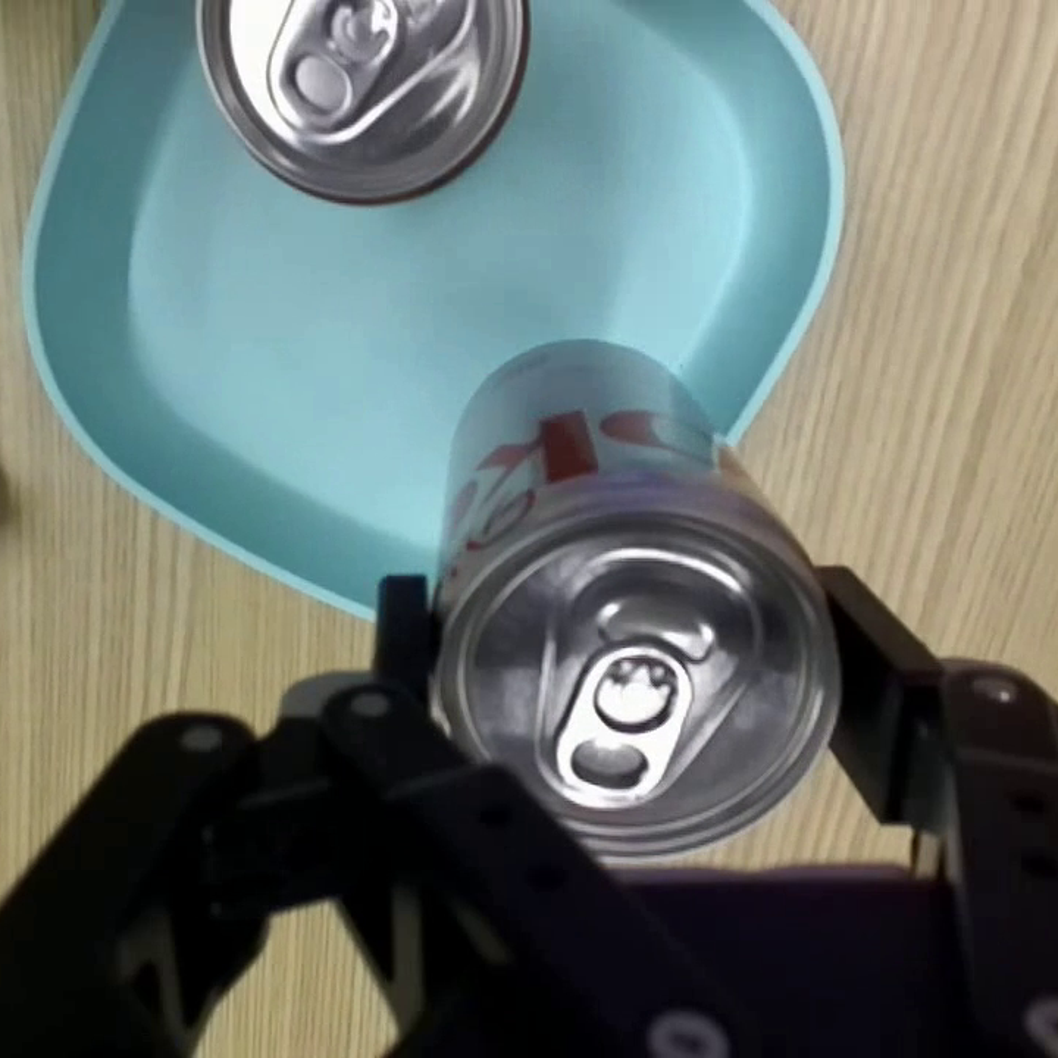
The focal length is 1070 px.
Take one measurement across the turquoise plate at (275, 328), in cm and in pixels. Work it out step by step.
Physical size ≈ 20.0 cm
Edges: (27, 307), (814, 307)
Size in the image = 814 - 27 = 787 px
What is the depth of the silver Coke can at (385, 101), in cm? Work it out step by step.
Physical size ≈ 5.0 cm
Edges: (216, 101), (512, 101)
Size in the image = 512 - 216 = 296 px
Depth = focal length × physical size / size in the image = 1070 × 5.0 / 296 = 18.1 cm
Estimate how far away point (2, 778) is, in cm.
36.4
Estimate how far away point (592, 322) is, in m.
0.299
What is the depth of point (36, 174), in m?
0.294
